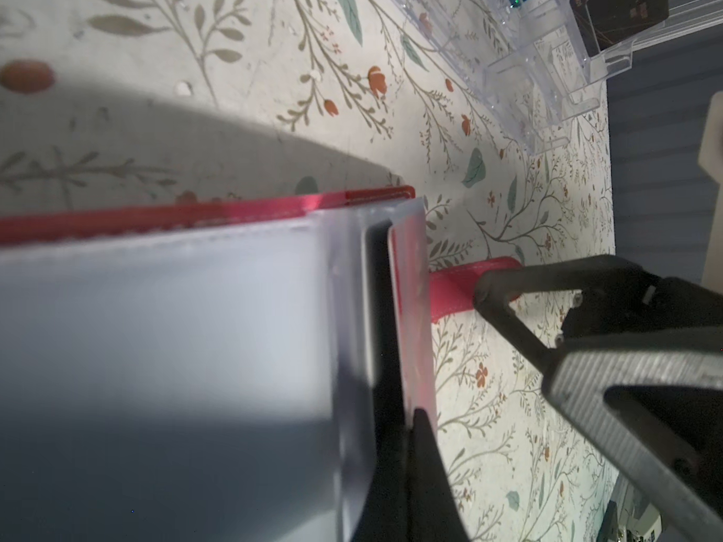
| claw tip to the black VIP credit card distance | 10.7 inches |
